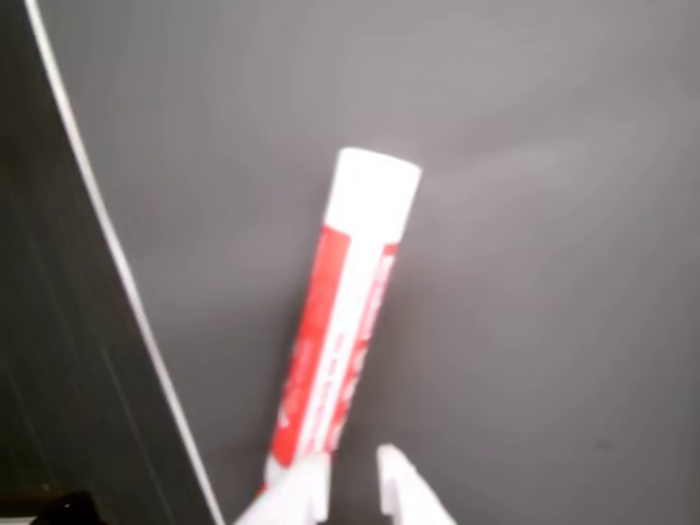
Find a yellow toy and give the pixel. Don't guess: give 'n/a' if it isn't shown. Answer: n/a
I want to know how far the marker is from the camera. Answer in a sentence. Don't guess: give 'n/a' if it isn't shown. Answer: It's 4 inches away.
